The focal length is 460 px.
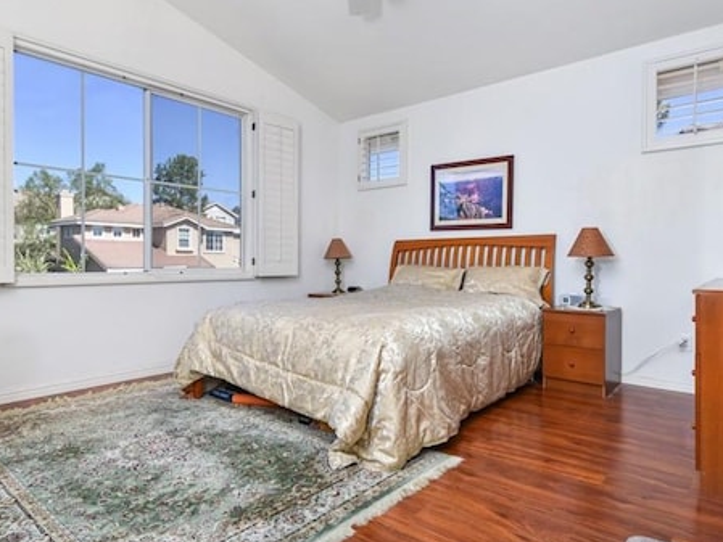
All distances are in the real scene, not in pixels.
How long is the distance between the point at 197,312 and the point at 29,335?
1255 mm

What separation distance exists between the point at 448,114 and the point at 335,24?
140cm

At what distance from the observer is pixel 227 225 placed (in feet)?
14.9

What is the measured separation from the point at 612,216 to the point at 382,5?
2.44 m

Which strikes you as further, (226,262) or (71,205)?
(226,262)

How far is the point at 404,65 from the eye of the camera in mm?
4209

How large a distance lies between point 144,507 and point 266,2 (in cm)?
362

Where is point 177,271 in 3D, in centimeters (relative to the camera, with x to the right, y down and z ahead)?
(-161, 0, 411)

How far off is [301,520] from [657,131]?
3560 mm

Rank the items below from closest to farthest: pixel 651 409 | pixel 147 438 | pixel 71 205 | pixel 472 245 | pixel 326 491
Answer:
pixel 326 491 → pixel 147 438 → pixel 651 409 → pixel 71 205 → pixel 472 245

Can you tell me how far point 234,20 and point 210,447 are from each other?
3500 millimetres

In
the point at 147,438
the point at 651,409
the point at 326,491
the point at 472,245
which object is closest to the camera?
the point at 326,491

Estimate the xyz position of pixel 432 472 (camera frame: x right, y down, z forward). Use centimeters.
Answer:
(32, 90, 208)

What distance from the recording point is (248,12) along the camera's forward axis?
3.87m

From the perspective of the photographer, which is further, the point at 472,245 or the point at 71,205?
the point at 472,245

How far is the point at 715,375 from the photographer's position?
1839 mm

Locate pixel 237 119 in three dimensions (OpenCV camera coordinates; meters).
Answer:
(-1.22, -1.50, 4.58)

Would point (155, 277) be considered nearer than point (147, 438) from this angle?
No

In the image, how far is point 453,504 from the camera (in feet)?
5.97

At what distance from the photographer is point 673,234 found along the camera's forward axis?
3353 mm

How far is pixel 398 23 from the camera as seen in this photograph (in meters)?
3.70

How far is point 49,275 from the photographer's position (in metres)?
3.35

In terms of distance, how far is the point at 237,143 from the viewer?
459cm
